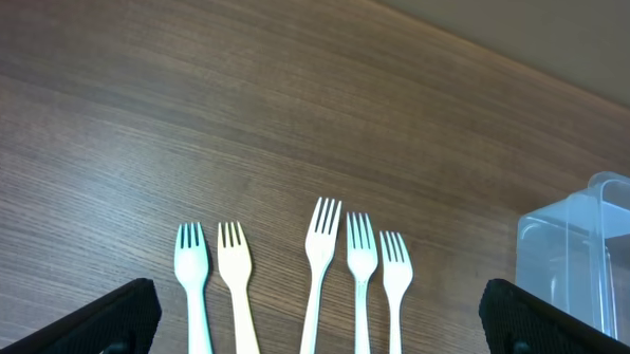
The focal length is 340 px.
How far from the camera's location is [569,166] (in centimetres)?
40.0

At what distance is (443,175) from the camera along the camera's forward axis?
362mm

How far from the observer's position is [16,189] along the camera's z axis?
0.926ft

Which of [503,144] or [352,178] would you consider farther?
[503,144]

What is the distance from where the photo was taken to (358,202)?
33.4 cm

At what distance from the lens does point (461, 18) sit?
42.4 cm

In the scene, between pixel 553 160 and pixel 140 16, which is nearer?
pixel 140 16

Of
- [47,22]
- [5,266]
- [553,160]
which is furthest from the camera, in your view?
[553,160]

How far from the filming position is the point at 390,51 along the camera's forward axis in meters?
0.411

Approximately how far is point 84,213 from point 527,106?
0.493 m

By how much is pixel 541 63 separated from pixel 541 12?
3.18 inches

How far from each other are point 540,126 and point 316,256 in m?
0.326

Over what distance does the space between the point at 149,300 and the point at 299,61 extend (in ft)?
1.084

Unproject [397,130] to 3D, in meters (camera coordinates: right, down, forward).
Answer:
(0.090, -0.051, 0.372)

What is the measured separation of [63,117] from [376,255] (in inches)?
12.12

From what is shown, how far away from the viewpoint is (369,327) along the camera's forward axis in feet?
0.967

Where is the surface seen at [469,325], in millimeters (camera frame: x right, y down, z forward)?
(142, 137, 311)

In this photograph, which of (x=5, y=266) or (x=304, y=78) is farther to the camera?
(x=304, y=78)

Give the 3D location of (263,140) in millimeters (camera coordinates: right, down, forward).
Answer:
(-50, -36, 338)

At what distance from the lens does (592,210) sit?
0.267 m

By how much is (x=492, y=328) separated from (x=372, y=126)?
0.966ft

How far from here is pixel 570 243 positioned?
285 millimetres

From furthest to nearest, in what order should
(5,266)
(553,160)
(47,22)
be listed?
(553,160) > (47,22) > (5,266)
